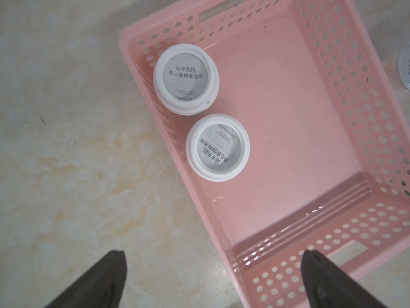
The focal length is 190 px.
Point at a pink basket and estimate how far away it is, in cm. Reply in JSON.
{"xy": [341, 109], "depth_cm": 27.4}
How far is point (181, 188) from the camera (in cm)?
27.6
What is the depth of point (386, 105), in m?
0.22
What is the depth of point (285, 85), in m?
0.28
